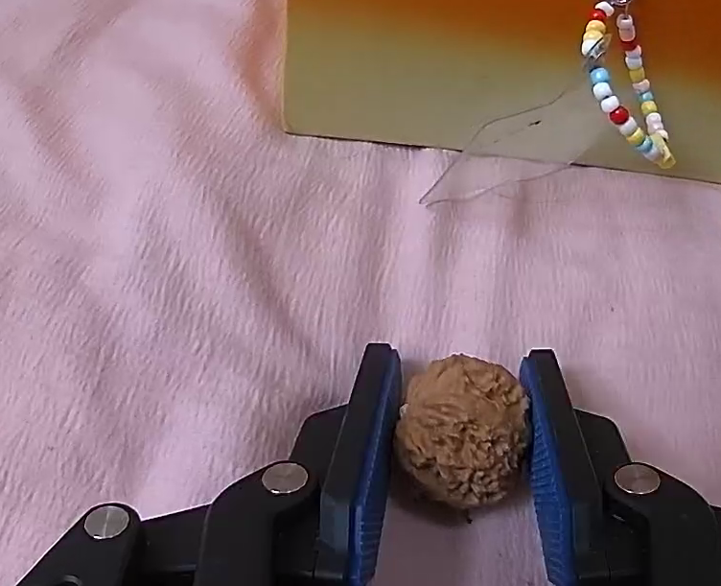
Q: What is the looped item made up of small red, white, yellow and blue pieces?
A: It is a string of colourful beads.
Q: Depth to the point at x=553, y=293, please.
A: ~13.0 centimetres.
Q: How far does the camera sit from the pink bed sheet at x=28, y=200?
A: ~12.6 centimetres.
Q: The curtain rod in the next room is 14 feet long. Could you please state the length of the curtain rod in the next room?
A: 14 feet
Q: I'm checking: the point at x=451, y=238 further than 29 centimetres from the camera?
A: No.
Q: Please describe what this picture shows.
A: A black and blue gripper is positioned around a rough brown ball on pink fabric, with a beaded loop, a piece of clear plastic and an orange and olive-coloured flat object beyond it.
